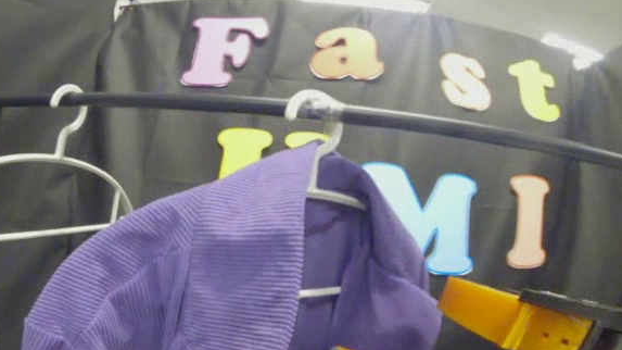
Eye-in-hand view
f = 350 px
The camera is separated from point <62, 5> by 35.6 inches.
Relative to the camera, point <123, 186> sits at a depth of 38.6 inches.
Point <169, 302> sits 8.2 inches from the camera.
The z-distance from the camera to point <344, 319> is 12.7 inches.
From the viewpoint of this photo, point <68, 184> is 37.1 inches away.
